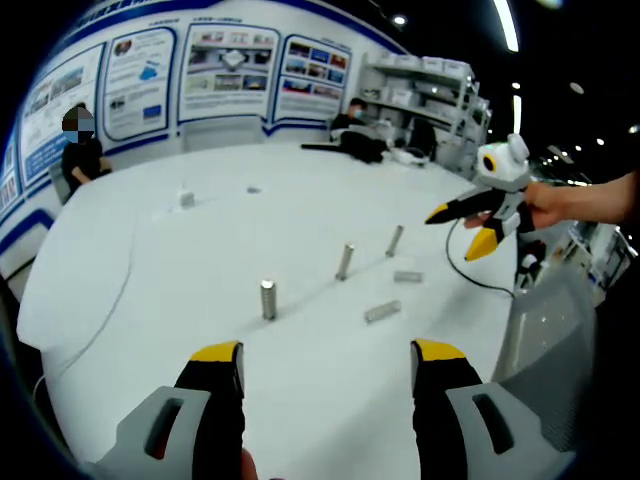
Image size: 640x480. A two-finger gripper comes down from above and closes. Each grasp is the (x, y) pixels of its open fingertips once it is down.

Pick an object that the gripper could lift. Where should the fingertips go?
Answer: [[243, 309], [294, 295]]

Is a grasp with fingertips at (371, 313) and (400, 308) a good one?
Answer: No

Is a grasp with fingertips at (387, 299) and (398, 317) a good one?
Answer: Yes

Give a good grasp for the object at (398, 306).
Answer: [[376, 302], [390, 322]]

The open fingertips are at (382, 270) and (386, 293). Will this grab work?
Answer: No

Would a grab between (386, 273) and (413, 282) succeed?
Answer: No

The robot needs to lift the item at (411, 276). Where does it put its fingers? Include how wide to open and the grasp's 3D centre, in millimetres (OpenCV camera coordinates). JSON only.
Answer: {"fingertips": [[398, 268], [403, 288]], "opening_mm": 47, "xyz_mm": [120, 52, 316]}

